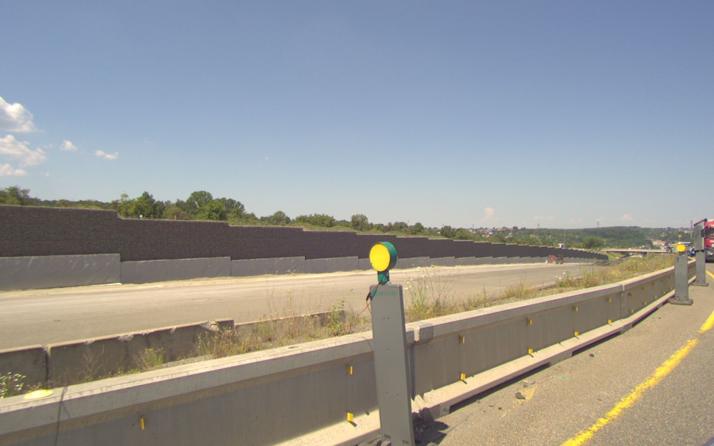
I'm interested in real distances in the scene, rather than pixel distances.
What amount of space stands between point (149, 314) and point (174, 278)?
65.7 ft

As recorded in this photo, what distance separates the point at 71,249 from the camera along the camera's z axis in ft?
96.0

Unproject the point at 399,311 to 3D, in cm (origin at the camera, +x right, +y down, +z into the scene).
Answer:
(91, 184, 988)

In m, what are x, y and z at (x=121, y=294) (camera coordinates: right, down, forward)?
(-12.63, 3.68, 23.76)

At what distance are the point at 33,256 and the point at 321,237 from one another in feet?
93.6

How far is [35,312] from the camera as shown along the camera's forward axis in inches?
655

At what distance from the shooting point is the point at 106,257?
101 feet

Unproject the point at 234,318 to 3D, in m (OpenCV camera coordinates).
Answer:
(-4.31, 3.23, 15.67)

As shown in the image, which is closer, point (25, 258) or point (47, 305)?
point (47, 305)

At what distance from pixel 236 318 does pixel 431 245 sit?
60.0 meters

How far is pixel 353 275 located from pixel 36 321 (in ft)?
97.2

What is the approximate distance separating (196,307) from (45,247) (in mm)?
16326

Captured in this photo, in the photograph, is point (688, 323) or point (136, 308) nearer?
point (688, 323)

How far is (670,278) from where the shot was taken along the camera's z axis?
511 inches

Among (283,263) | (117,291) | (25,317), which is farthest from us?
(283,263)

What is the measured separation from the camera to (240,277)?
36775 millimetres

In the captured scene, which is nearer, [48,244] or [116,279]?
[48,244]

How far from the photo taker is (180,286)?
1134 inches

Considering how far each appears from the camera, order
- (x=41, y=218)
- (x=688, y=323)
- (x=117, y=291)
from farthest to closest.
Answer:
(x=41, y=218) > (x=117, y=291) > (x=688, y=323)

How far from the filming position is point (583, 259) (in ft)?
64.3

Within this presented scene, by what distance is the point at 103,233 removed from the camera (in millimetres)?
31061

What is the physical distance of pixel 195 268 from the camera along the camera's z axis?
3677 centimetres

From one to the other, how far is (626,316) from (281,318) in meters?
10.7
